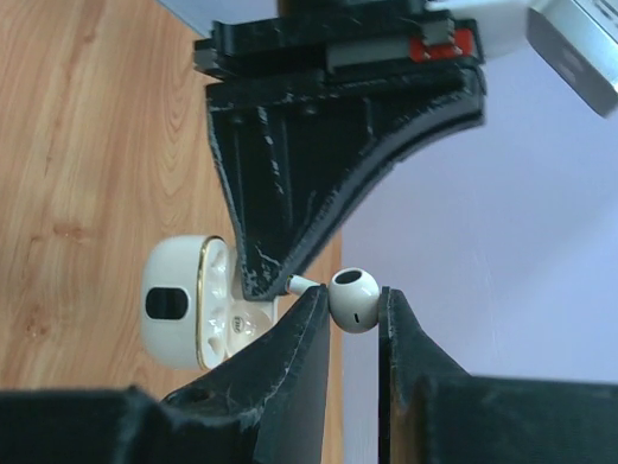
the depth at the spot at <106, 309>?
489 millimeters
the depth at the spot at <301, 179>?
196 millimeters
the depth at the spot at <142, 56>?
607 millimeters
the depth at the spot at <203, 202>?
620 millimeters
